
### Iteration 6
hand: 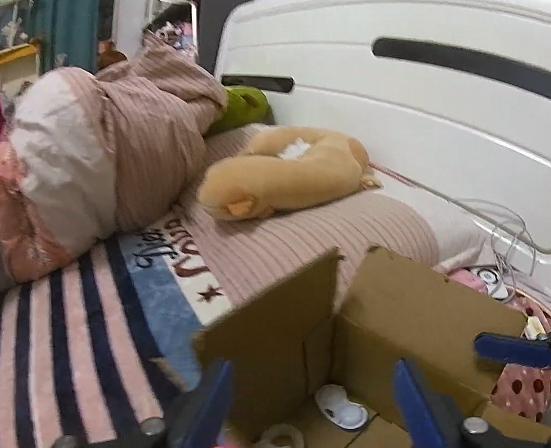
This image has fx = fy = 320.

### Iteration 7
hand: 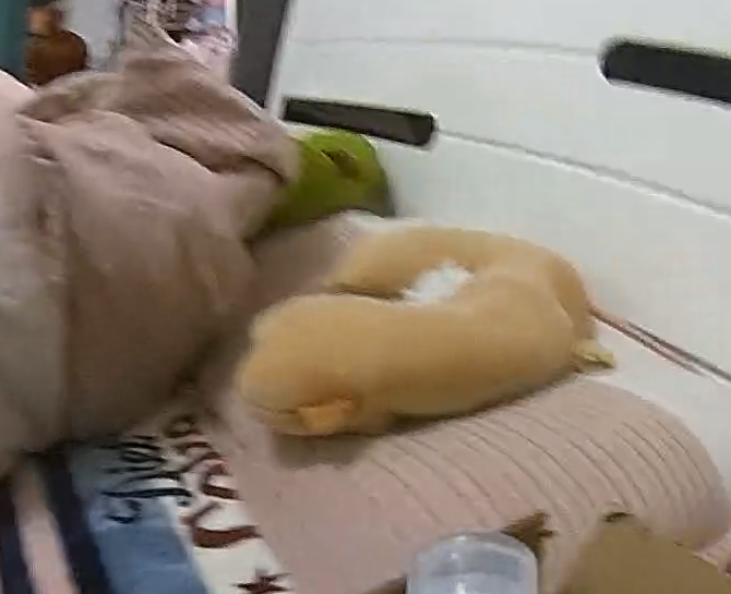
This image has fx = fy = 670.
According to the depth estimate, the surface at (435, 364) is 49.8 cm from the camera.
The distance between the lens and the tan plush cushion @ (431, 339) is 50.7 cm.
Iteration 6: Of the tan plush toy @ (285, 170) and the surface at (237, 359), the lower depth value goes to the surface at (237, 359).
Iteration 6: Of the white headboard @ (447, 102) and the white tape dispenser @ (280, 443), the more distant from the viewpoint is the white headboard.
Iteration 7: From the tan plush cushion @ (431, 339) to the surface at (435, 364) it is 2.0 cm.
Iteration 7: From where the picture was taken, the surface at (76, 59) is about 230.3 cm away.
